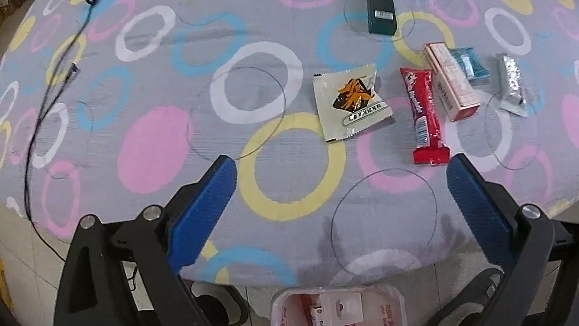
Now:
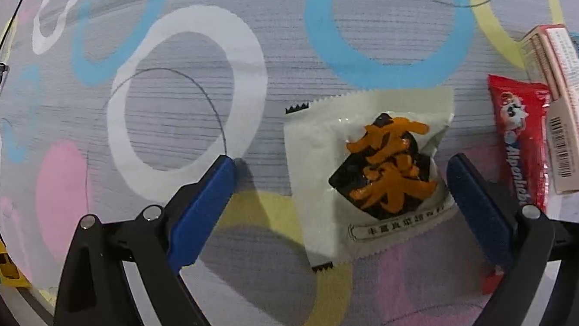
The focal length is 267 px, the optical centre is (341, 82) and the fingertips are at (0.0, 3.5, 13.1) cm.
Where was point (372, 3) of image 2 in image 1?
[345, 42]
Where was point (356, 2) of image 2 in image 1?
[338, 41]
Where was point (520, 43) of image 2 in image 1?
[419, 54]
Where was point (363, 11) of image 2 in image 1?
[341, 45]
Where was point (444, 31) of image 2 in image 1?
[378, 51]
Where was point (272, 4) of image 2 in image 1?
[300, 42]
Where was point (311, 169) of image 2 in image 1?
[324, 99]
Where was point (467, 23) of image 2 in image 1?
[390, 48]
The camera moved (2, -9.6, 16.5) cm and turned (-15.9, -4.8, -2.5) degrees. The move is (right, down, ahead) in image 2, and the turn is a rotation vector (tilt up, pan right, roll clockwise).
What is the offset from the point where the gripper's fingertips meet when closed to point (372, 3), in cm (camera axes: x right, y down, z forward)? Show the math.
Match in image 1: (345, 42)
Lens distortion: small
With the camera's turn undone = (345, 42) rotated by (15.9, 4.8, 2.5) degrees = (373, -39)
Parallax in y = -39 - 3 = -42 px
Pixels from centre = -39 - 82 = -121 px
Depth = (focal length × move down - pixels from centre × move ahead) / parallax = (267 × (-9.6) - (-121) × 16.5) / (-42) = (-2563.2 - (-1996.5)) / (-42) = -566.7 / (-42) = 13.5 cm
Right of the camera ≈ 1.6 cm
Down from the camera ≈ -4.2 cm
From the fingertips = (right, down, depth) - fingertips = (1.6, -4.2, 13.5) - (0.0, 3.5, 13.1) = (1.6, -7.7, 0.4) cm
Between the fingers? no
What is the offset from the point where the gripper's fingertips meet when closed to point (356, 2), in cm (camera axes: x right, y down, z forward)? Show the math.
Match in image 1: (338, 41)
Lens distortion: small
With the camera's turn undone = (338, 41) rotated by (15.9, 4.8, 2.5) degrees = (365, -40)
Parallax in y = -40 - 2 = -42 px
Pixels from centre = -40 - 82 = -122 px
Depth = (focal length × move down - pixels from centre × move ahead) / parallax = (267 × (-9.6) - (-122) × 16.5) / (-42) = (-2563.2 - (-2013)) / (-42) = -550.2 / (-42) = 13.1 cm
Right of the camera = (x - centre x) × depth / focal length = (356 - 341) × 13.1 / 267 = 0.7 cm
Down from the camera = (y - centre y) × depth / focal length = (2 - 82) × 13.1 / 267 = -3.9 cm
From the fingertips = (right, down, depth) - fingertips = (0.7, -3.9, 13.1) - (0.0, 3.5, 13.1) = (0.7, -7.4, 0.0) cm
Between the fingers? no
